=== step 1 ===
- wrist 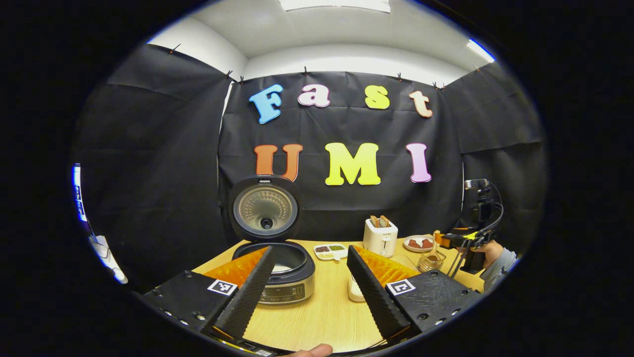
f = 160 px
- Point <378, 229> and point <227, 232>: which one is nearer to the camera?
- Point <378, 229> sits closer.
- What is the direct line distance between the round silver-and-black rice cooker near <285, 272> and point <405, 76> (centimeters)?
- Straight line: 156.5 cm.
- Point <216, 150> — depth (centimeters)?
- 88.1 cm from the camera.
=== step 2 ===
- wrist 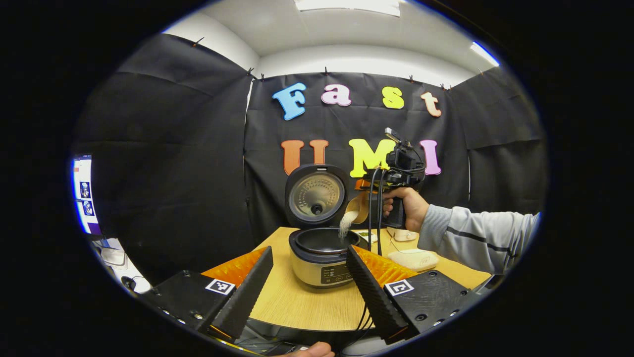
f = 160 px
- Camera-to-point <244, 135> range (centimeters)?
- It's 100.6 cm away.
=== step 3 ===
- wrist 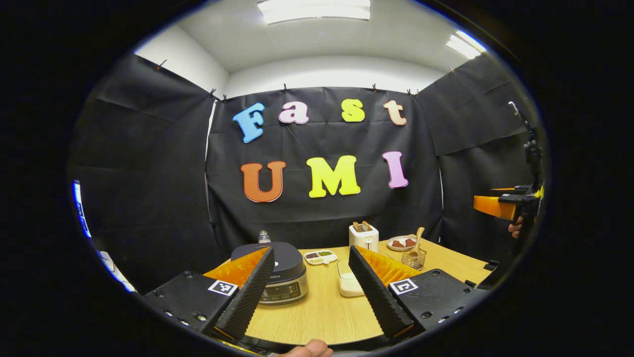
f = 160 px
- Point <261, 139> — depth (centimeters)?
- I'd say 100.3 cm.
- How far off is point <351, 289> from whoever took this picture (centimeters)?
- The depth is 34.7 cm.
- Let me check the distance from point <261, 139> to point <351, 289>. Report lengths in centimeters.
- The distance is about 105.2 cm.
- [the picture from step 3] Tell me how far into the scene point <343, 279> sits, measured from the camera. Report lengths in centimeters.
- Somewhere near 40.8 cm.
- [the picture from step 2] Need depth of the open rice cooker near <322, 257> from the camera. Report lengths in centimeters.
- It's about 33.5 cm away.
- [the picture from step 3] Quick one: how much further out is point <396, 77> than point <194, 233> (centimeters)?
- 43.2 cm more distance.
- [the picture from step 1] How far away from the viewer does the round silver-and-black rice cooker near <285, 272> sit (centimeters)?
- Depth: 28.0 cm.
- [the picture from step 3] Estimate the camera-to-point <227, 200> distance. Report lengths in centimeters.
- It's 92.7 cm away.
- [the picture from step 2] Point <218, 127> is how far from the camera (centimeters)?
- It's 76.7 cm away.
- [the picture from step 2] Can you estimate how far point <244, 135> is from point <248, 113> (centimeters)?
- I get 19.6 cm.
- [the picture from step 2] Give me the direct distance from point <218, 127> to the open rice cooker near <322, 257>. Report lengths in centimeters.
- Straight line: 92.2 cm.
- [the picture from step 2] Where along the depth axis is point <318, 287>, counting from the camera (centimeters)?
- I'd say 34.1 cm.
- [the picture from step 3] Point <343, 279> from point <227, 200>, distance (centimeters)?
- About 87.7 cm.
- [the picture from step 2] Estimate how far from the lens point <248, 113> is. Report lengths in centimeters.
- Depth: 101.0 cm.
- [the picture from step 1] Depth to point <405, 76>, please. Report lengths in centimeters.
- Its depth is about 88.1 cm.
